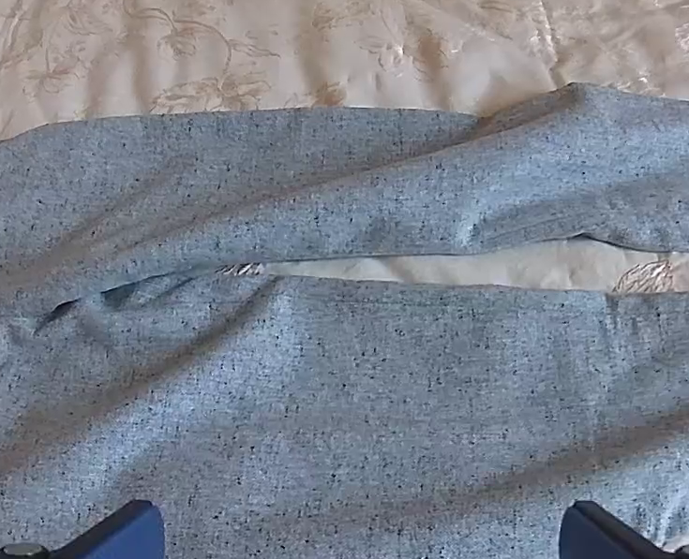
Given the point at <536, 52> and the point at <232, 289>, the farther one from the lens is the point at <536, 52>.
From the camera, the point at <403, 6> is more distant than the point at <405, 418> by 8.8 in.
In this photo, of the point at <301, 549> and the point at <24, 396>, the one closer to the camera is the point at <301, 549>.
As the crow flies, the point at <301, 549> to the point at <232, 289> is 7.1 in.
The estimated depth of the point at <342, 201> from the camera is 17.5 in.
